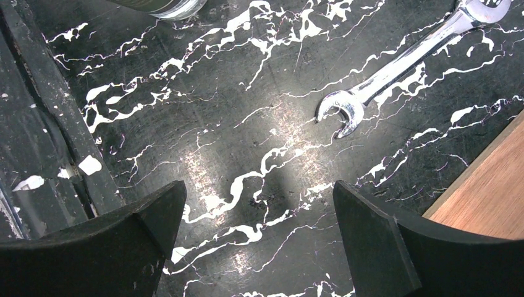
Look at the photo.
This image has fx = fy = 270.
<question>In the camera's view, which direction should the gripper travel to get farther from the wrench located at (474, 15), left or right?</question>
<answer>left</answer>
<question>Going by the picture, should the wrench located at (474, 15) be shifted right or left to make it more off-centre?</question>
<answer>right</answer>
